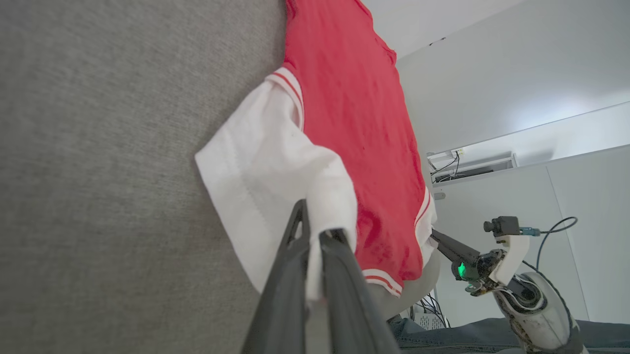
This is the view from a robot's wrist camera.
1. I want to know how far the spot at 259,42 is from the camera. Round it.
~16 centimeters.
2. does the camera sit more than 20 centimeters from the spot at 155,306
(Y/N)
N.
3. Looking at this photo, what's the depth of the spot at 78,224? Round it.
~8 centimeters.
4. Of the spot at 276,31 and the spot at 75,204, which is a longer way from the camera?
The spot at 276,31.
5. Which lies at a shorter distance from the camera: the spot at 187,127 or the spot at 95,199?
The spot at 95,199.
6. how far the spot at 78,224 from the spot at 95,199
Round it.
~1 centimeter.
